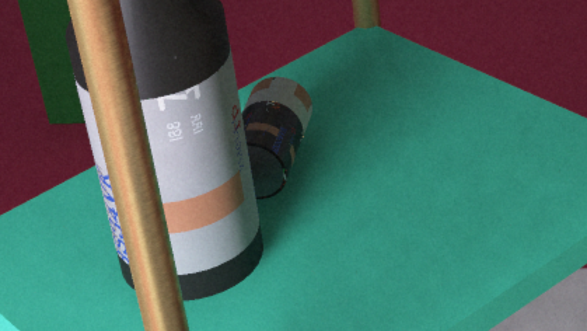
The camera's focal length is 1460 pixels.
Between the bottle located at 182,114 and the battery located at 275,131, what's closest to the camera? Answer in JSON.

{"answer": "bottle"}

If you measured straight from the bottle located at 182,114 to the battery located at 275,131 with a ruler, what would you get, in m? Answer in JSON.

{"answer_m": 0.110}

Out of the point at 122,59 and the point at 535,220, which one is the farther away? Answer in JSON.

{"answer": "point at 535,220"}

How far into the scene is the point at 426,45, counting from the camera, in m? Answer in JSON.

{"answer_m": 2.598}

